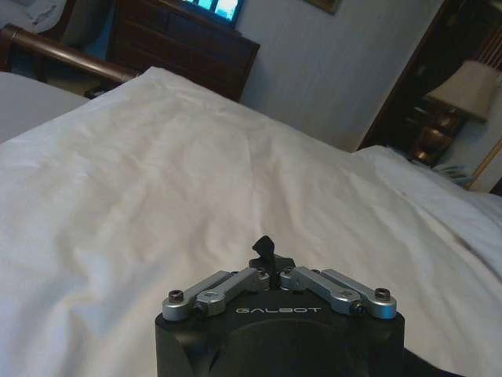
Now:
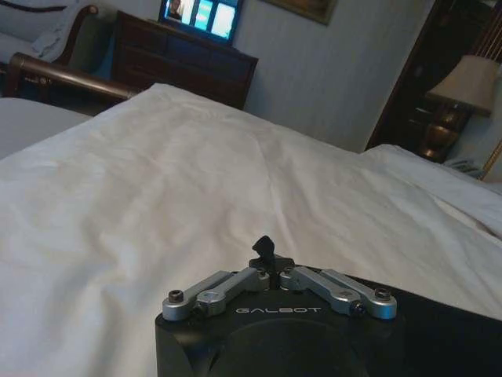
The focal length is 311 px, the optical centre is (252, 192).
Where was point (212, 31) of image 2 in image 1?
[216, 12]
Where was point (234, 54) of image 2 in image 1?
[236, 38]
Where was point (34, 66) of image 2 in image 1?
[27, 39]
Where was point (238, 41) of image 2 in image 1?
[242, 24]
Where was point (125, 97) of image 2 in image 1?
[119, 80]
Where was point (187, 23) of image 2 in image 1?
[191, 0]
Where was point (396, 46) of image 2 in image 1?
[401, 43]
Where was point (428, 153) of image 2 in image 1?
[420, 155]
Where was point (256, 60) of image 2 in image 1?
[257, 45]
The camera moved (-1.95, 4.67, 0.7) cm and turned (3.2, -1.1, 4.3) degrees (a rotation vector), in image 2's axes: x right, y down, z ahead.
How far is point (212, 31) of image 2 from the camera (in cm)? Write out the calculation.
Same point in image 1: (216, 12)
Lens distortion: small
With the camera's turn undone = (216, 12) rotated by (-3.2, 1.1, -4.3) degrees = (211, 38)
Disparity in y = 38 - 31 = 7 px, too small to triangulate
Depth ≈ 291.3 cm
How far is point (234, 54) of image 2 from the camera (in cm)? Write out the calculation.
Same point in image 1: (236, 38)
Lens distortion: small
With the camera's turn undone = (236, 38) rotated by (-3.2, 1.1, -4.3) degrees = (232, 61)
Disparity in y = 61 - 54 = 7 px, too small to triangulate
Depth ≈ 259.0 cm
